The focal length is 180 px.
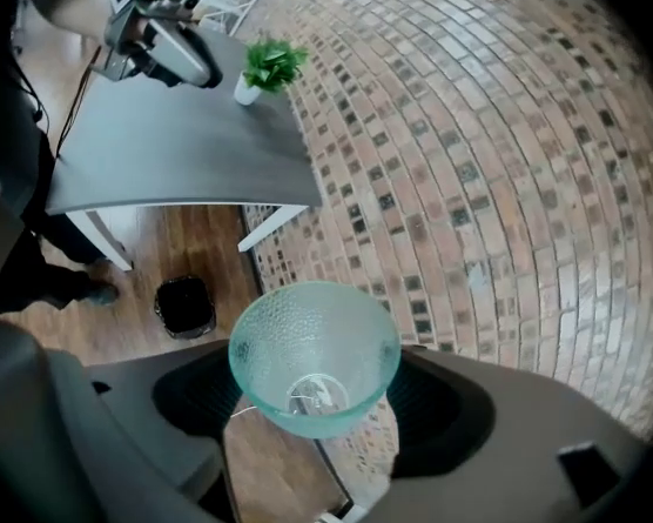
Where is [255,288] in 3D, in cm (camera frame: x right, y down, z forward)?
(-48.3, 18.7, 114.7)

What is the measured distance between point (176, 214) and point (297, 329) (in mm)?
1243

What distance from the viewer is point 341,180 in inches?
23.80

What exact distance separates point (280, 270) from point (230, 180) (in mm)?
596

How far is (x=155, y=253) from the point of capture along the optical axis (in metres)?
0.76

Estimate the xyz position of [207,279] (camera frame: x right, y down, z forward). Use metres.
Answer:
(-0.722, 0.112, 0.945)

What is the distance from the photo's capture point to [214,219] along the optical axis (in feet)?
3.41

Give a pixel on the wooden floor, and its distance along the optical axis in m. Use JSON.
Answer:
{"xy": [192, 246], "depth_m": 0.914}

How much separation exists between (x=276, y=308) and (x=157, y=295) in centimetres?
81.2

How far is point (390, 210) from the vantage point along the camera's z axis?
1.689 ft

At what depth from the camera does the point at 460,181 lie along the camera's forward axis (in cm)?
37.3

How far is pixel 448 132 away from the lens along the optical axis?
35.7 cm

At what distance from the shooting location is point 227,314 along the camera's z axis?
0.98 m

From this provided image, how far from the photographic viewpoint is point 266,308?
3.53 inches

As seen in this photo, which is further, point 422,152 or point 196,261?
point 196,261

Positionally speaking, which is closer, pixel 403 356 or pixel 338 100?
pixel 403 356

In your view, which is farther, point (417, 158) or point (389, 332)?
point (417, 158)

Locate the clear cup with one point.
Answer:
(312,347)

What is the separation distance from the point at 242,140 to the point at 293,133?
0.28 m
